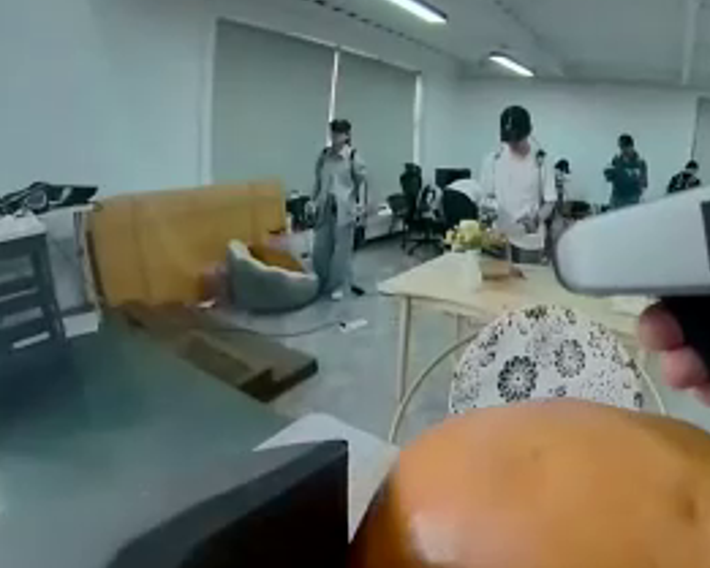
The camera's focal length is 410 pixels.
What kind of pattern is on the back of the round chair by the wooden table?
It has a dark floral pattern on a white background.

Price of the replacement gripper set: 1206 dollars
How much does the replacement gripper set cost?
The replacement gripper set costs 1206 dollars.

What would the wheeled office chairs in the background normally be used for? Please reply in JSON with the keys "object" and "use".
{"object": "office chair", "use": "sitting at a desk"}

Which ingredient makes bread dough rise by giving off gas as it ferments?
Yeast

The surface at (376, 25) or the surface at (327, 365): which one is farther away from the camera?
surface at (376, 25)

So how far away from us is the point at (567, 553) in this picture? (in feet)
0.2

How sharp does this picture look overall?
Rather blurry and soft

